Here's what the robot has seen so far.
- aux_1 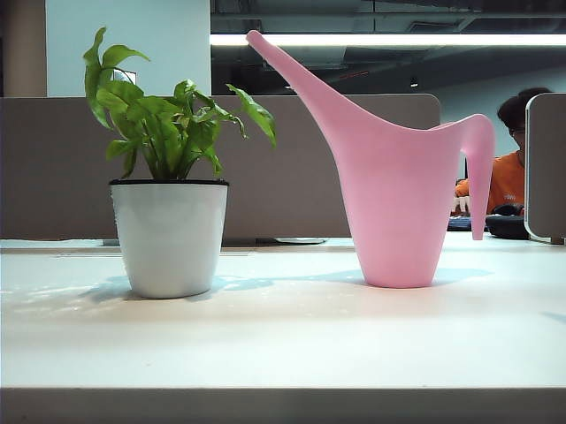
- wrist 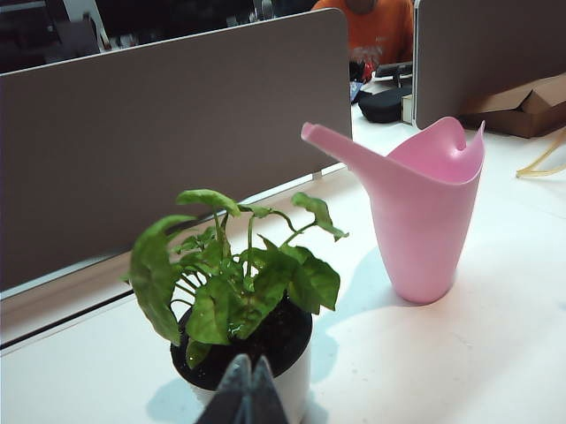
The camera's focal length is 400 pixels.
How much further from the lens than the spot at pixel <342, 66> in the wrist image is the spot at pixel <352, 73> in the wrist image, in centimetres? 81.7
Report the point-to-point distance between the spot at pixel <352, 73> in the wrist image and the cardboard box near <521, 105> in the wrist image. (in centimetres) 82.3
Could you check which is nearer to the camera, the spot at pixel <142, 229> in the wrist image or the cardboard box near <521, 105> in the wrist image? spot at pixel <142, 229> in the wrist image
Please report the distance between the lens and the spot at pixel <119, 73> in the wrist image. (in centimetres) 63.8
